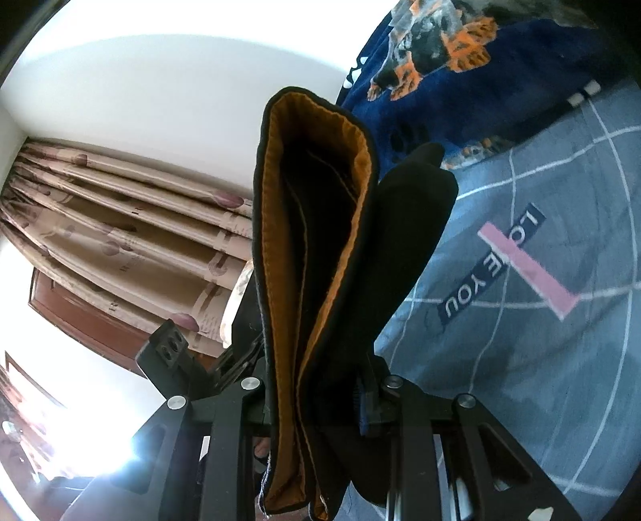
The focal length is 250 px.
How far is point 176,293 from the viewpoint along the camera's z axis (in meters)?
0.917

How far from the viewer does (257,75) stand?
420 mm

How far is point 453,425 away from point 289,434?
0.056 metres

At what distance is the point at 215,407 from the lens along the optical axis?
68 millimetres

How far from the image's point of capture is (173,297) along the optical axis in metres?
0.904

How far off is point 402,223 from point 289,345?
0.057 m

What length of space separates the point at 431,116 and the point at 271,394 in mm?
310

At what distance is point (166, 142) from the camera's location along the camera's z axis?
0.741 metres

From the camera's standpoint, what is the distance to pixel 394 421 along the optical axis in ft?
0.220

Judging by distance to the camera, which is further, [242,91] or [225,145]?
[225,145]

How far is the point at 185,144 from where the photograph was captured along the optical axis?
0.742 meters

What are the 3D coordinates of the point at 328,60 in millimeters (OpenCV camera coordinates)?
(18, -416, 352)

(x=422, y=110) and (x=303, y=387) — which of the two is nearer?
(x=303, y=387)

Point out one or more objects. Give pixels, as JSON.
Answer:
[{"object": "folded waistband", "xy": [313, 241]}]

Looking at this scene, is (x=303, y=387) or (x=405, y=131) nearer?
(x=303, y=387)

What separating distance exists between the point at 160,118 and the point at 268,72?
1.580ft

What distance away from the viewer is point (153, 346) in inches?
7.03

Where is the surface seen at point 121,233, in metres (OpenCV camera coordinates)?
(-0.860, -0.167, 0.807)
